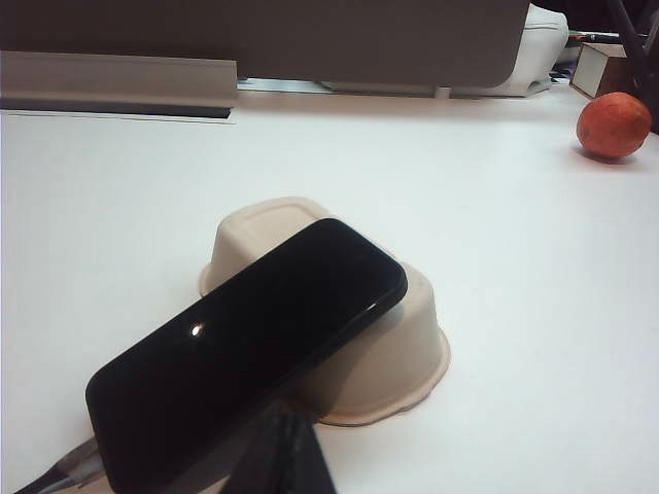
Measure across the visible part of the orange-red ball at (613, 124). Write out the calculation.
Real size ≈ 7.2 cm
Endpoints: (599, 154), (628, 95)
Size in pixels = √((628 − 599)² + (154 − 95)²) = 66 px
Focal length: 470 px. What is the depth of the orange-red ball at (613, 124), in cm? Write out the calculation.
Distance = focal length × real size ÷ size in pixels = 470 × 7.2 ÷ 66 = 51.3 cm
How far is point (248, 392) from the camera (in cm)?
20.8
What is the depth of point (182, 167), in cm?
50.1
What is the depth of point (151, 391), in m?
0.22
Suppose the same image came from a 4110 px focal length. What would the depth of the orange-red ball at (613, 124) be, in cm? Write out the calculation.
Distance = focal length × real size ÷ size in pixels = 4110 × 7.2 ÷ 66 = 448.4 cm
